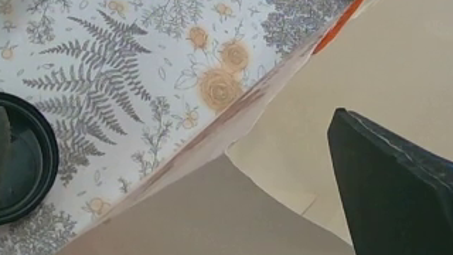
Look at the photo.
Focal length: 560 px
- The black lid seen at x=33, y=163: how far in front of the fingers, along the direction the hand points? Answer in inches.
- ~4.5 inches
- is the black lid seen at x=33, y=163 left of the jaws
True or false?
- true
